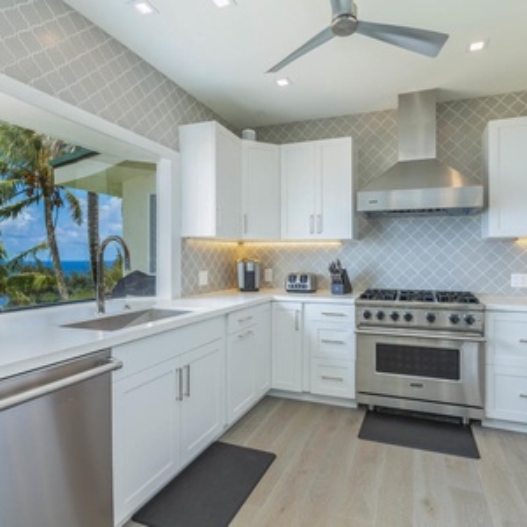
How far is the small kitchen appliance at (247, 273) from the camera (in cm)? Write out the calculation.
Edge pixels: (248, 259), (248, 291)
Physical size ≈ 33.1 cm
Size in the image = 291 - 259 = 32 px
Focal length ≈ 350 px
Distance from the camera = focal length × physical size / size in the image = 350 × 33.1 / 32 = 362.0 cm
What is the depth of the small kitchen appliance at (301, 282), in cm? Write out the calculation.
Edge pixels: (285, 282), (317, 282)
Physical size ≈ 31.2 cm
Size in the image = 317 - 285 = 32 px
Distance from the camera = focal length × physical size / size in the image = 350 × 31.2 / 32 = 341.2 cm
